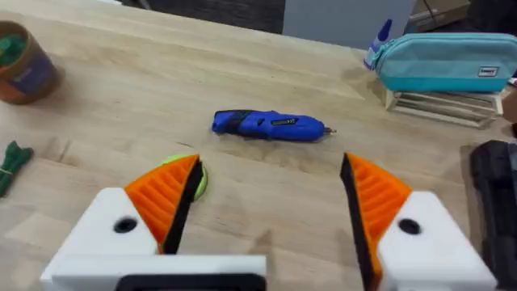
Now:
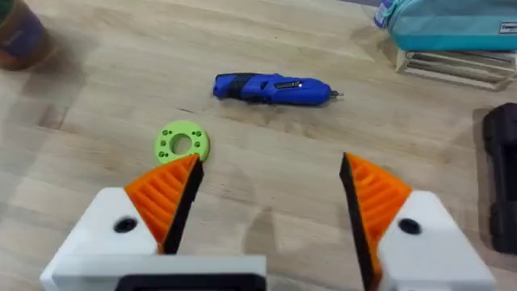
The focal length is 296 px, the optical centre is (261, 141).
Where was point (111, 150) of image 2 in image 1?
[110, 183]
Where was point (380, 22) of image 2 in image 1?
[369, 64]
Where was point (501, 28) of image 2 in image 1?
[479, 72]
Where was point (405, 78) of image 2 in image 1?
[394, 115]
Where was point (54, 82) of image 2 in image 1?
[58, 117]
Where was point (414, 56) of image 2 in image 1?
[401, 96]
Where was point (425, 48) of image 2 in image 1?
[412, 89]
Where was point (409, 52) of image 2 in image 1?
[396, 92]
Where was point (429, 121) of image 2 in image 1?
[419, 157]
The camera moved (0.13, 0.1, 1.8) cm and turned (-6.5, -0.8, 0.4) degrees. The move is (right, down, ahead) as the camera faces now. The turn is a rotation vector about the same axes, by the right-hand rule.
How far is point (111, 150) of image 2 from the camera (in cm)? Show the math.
In image 1: (110, 183)
Lens distortion: small
Corrected for the turn = (110, 183) rotated by (6.5, 0.8, -0.4) degrees = (117, 150)
Parallax in x = 117 - 111 = 6 px, too small to triangulate
Depth by eye: about 51.8 cm
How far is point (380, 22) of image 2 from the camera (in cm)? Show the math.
In image 1: (369, 64)
Lens distortion: small
Corrected for the turn = (369, 64) rotated by (6.5, 0.8, -0.4) degrees = (377, 26)
Parallax in y = 26 - 22 = 4 px, too small to triangulate
Depth by eye: about 58.5 cm
